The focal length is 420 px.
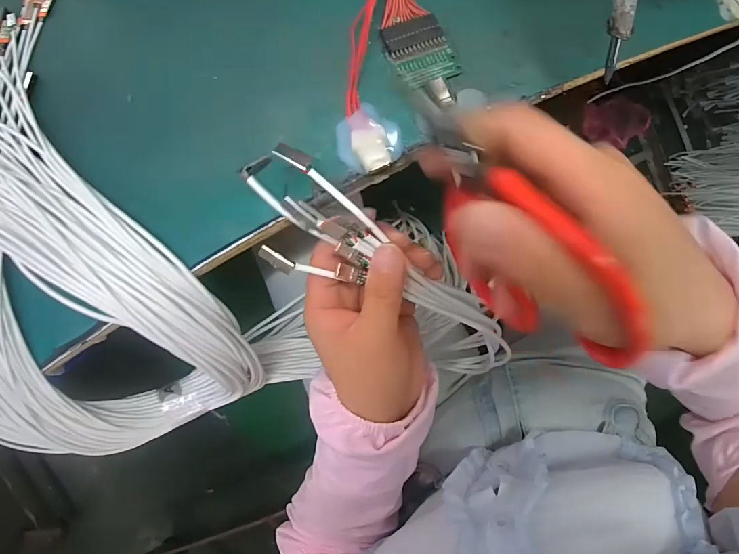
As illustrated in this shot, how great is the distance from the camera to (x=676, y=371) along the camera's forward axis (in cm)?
14.2

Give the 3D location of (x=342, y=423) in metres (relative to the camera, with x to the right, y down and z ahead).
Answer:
(-0.016, 0.087, 0.237)

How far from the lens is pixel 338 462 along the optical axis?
257 mm

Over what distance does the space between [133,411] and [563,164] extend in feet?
1.260

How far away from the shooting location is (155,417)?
33.5cm

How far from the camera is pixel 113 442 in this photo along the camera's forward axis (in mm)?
310

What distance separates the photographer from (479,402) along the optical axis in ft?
1.161

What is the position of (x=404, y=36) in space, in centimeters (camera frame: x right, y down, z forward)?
(1.8, -13.4, 20.4)

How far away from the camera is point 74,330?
0.240 metres

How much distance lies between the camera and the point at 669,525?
0.159 metres

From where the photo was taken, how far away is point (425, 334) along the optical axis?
1.294 ft

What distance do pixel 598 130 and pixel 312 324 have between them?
95.7cm

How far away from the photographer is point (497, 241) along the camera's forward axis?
0.377 feet

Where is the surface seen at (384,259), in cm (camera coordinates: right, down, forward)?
(0.7, -0.9, 21.2)
